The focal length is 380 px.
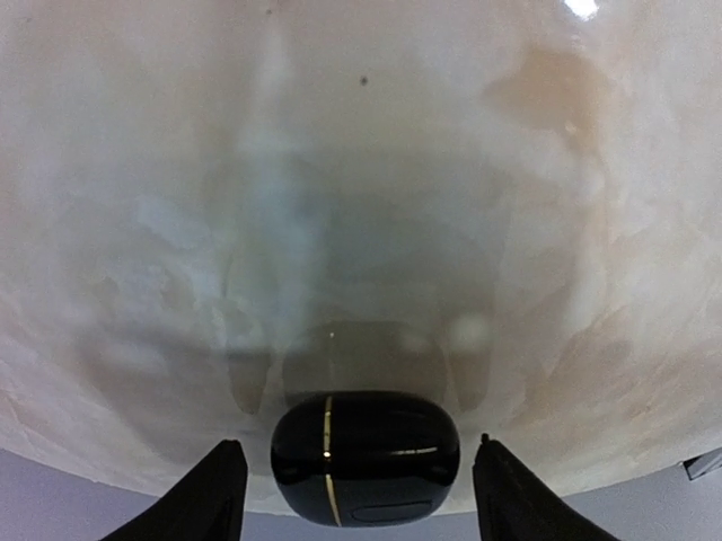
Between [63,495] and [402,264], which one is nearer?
[402,264]

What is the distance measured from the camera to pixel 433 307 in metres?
0.071

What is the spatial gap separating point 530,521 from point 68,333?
0.117m

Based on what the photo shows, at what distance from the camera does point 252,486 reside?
0.131 meters

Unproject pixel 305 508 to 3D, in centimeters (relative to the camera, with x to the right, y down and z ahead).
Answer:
(-1.3, 6.0, 8.1)

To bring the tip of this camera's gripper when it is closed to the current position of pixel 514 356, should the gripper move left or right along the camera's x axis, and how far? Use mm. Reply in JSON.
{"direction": "right", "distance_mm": 35}

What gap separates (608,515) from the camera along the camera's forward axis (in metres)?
0.174

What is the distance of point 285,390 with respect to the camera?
0.287 ft

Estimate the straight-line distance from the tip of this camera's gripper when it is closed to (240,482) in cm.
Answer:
3.6

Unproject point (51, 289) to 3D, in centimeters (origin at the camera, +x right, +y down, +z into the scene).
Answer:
(-7.1, 0.5, 6.9)

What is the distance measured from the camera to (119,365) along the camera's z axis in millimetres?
85

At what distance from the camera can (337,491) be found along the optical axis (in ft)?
0.241

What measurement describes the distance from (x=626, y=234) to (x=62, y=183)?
4.10 inches

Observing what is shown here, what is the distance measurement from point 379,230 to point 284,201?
16mm

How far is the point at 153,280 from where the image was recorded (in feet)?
0.220

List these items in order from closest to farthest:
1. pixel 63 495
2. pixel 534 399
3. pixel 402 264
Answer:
pixel 402 264 < pixel 534 399 < pixel 63 495

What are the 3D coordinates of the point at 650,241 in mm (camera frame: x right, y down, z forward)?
(58, -5, 61)

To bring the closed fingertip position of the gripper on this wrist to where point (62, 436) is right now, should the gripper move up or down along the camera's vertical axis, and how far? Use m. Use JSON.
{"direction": "down", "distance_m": 0.022}

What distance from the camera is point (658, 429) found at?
11.6 centimetres

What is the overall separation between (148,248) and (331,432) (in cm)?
5.0

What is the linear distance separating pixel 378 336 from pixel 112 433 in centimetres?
11.1

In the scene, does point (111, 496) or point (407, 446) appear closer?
point (407, 446)

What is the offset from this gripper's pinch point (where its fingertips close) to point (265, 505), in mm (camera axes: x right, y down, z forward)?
(-42, 55, 54)

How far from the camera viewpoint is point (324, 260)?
64 millimetres

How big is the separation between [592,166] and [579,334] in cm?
4.1

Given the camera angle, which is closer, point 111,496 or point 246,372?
point 246,372

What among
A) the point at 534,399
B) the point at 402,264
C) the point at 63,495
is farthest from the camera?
the point at 63,495
